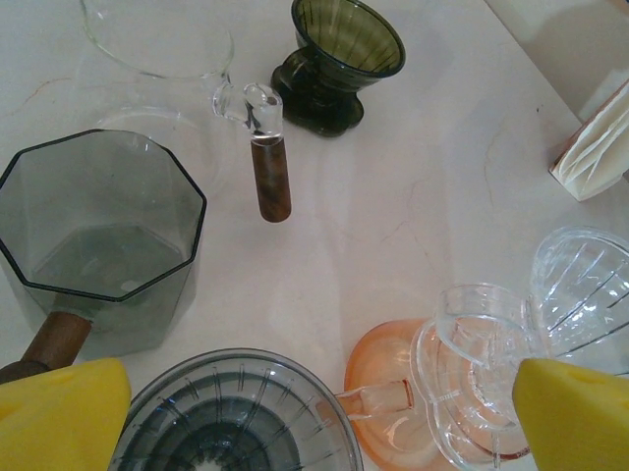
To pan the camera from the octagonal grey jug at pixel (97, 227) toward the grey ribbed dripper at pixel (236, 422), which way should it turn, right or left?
Right
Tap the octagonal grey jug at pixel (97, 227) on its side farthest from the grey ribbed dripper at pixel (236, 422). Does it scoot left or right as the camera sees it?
Right
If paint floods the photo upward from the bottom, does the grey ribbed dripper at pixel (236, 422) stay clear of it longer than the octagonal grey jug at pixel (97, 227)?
No
